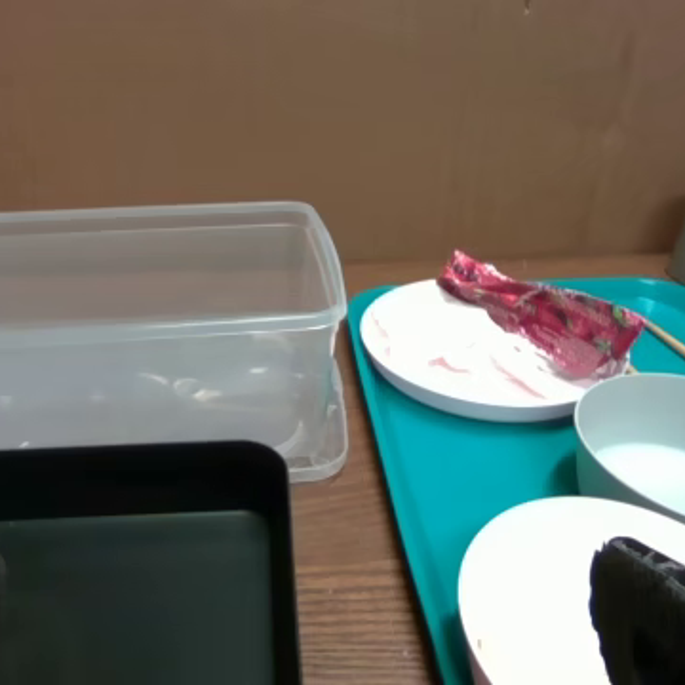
Prompt: Answer right or left: which side of the small red shiny wrapper is the gripper on in the image?
Response: Left

Prompt: Is the teal tray @ (470, 467) located at a straight-line distance of at most 43 centimetres from the gripper's fingertips?
Response: Yes

Prompt: Does forward motion of 50 centimetres put the gripper's fingertips on the near side of the point level with the small red shiny wrapper?
Response: No

Prompt: Which vertical direction in the frame gets the small red shiny wrapper over to the teal tray @ (470, 467)?
Response: Down

